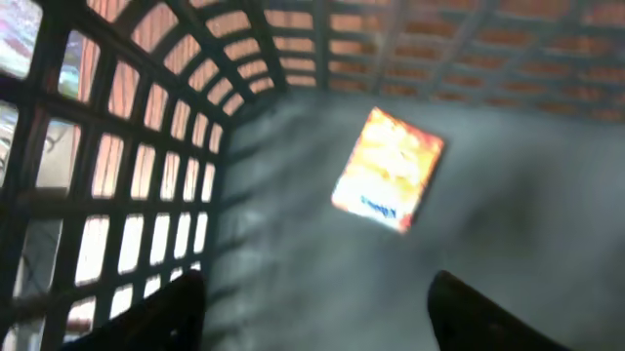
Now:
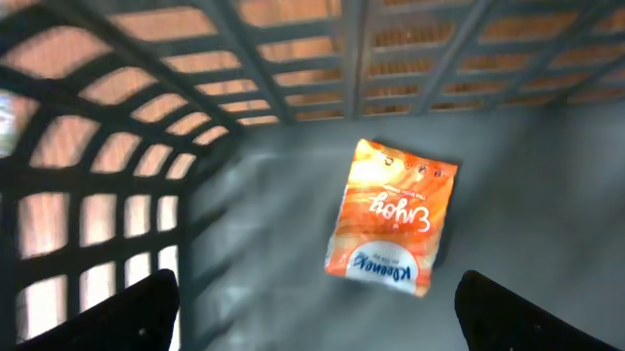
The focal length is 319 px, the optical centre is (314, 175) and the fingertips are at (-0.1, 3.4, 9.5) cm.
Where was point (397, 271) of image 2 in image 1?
[387, 211]
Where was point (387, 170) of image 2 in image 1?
[392, 133]
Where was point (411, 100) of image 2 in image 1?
[418, 85]
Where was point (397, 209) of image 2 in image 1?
[396, 164]
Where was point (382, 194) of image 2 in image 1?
[386, 151]
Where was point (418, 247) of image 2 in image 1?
[405, 195]
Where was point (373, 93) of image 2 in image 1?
[392, 73]
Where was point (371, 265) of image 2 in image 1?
[368, 203]
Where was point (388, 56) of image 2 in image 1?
[410, 43]
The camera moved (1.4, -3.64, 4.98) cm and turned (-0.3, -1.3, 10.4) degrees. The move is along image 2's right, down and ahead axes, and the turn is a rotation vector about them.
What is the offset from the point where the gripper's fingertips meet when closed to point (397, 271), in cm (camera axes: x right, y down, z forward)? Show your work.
In image 1: (387, 211)
Lens distortion: small
Without the rotation = (387, 211) rotated by (0.3, 1.3, -10.4) degrees = (400, 195)
Disparity in y = 195 - 271 = -76 px
Pixels from centre = 195 - 175 = 20 px
Depth = (focal length · move down - pixels from centre · move ahead) / disparity = (319 · (-3.64) - 20 · 4.98) / (-76) = (-1161.16 - 99.6) / (-76) = -1260.76 / (-76) = 16.6 cm
Right of the camera = (x - centre x) · depth / focal length = (397 - 314) · 16.6 / 319 = 4.3 cm
Down from the camera = (y - centre y) · depth / focal length = (271 - 175) · 16.6 / 319 = 5.0 cm
Offset = (right, down, depth) - fingertips = (4.3, 5.0, 16.6) - (-0.1, 3.4, 9.5) = (4.4, 1.6, 7.1) cm
Between the fingers? no
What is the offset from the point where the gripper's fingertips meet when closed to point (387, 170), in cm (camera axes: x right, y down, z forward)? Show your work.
In image 1: (392, 133)
Lens distortion: small
Without the rotation = (392, 133) rotated by (0.3, 1.3, -10.4) degrees = (391, 117)
Disparity in y = 117 - 170 = -53 px
Pixels from centre = 117 - 175 = -58 px
Depth = (focal length · move down - pixels from centre · move ahead) / disparity = (319 · (-3.64) - (-58) · 4.98) / (-53) = (-1161.16 - (-288.84)) / (-53) = -872.32 / (-53) = 16.5 cm
Right of the camera = (x - centre x) · depth / focal length = (387 - 314) · 16.5 / 319 = 3.8 cm
Down from the camera = (y - centre y) · depth / focal length = (170 - 175) · 16.5 / 319 = -0.3 cm
Offset = (right, down, depth) - fingertips = (3.8, -0.3, 16.5) - (-0.1, 3.4, 9.5) = (3.9, -3.7, 7.0) cm
Between the fingers? no
